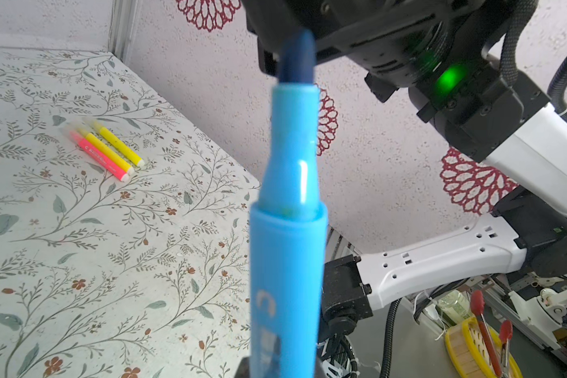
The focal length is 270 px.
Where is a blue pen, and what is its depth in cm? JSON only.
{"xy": [290, 210], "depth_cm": 4.9}
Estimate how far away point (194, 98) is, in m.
0.750
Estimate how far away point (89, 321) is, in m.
0.321
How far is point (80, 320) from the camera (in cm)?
31.7
